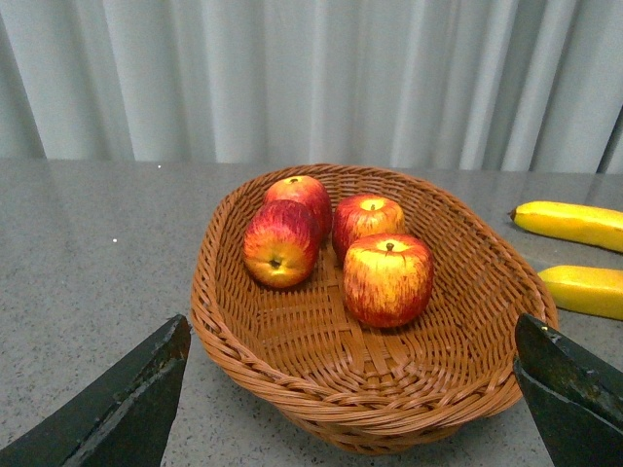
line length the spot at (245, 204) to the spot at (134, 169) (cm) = 34.4
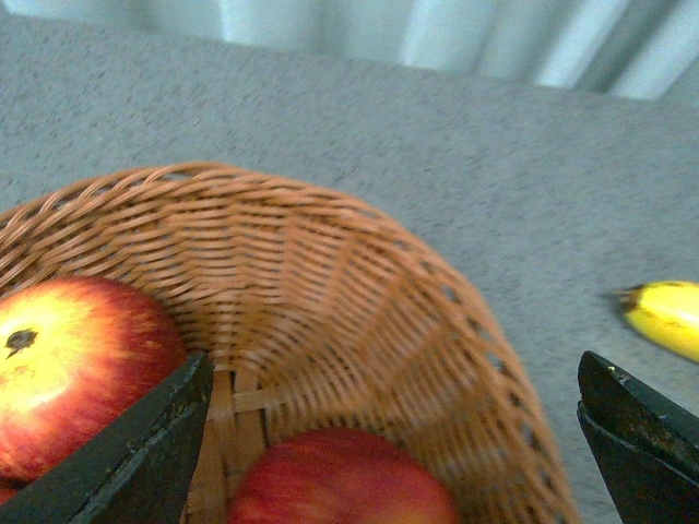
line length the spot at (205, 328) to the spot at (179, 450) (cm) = 12.8
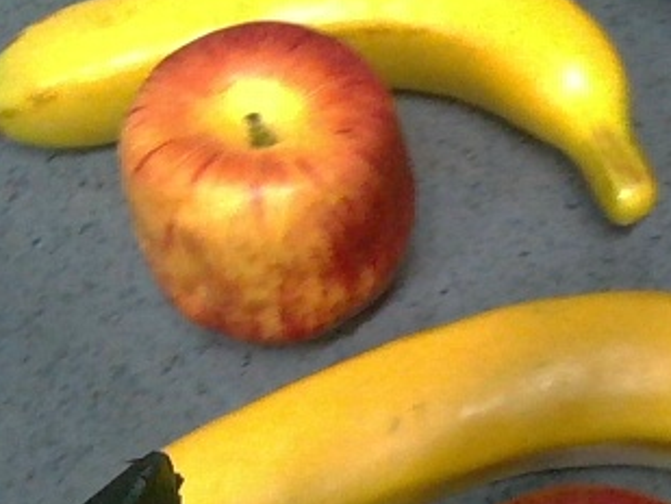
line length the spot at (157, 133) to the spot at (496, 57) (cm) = 9.8
